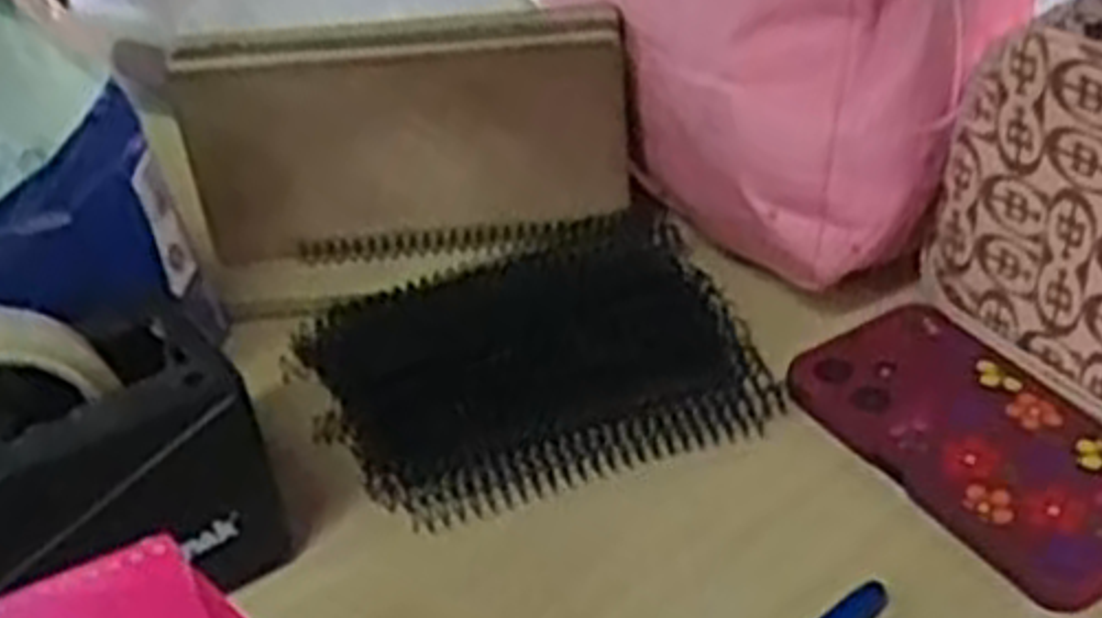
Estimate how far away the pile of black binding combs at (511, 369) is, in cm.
65.2
